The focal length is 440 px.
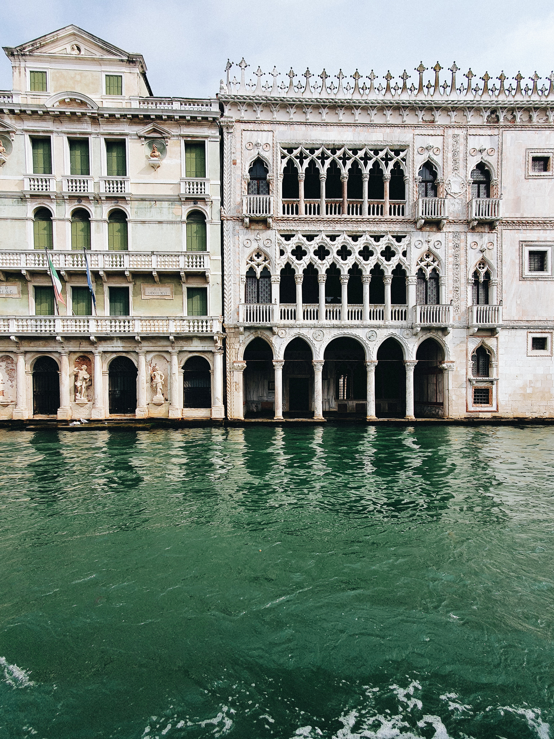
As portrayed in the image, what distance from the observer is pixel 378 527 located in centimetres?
795

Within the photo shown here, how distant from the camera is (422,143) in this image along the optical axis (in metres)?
21.9

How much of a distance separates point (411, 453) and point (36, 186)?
21.0m

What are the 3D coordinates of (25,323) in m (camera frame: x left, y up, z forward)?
(11.99, 2.19, 20.77)

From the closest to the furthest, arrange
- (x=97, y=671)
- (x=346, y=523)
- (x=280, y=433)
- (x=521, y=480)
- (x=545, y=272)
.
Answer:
(x=97, y=671) → (x=346, y=523) → (x=521, y=480) → (x=280, y=433) → (x=545, y=272)

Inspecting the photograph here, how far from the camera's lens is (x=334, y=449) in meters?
15.1

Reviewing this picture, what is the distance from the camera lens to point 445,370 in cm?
2231

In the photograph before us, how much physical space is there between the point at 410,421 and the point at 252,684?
60.7ft

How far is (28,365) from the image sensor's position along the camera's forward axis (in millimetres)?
21078

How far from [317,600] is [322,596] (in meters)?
0.11

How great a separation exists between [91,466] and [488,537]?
34.2 ft

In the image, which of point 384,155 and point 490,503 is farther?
point 384,155

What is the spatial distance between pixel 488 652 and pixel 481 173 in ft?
77.4

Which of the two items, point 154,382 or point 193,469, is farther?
point 154,382

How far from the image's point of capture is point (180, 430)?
64.2 feet

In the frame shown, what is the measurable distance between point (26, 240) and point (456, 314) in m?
21.7

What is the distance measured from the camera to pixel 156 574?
6.22 metres

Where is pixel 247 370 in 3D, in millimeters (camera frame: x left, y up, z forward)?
(1695, -31, 25109)

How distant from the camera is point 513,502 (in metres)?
9.35

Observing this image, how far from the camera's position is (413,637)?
4.85 m

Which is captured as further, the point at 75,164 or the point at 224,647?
the point at 75,164

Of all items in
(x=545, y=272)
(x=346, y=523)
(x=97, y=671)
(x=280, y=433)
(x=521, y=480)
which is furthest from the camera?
(x=545, y=272)

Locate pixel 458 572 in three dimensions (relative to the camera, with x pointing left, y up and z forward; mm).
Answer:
(-2611, -2911, 6250)
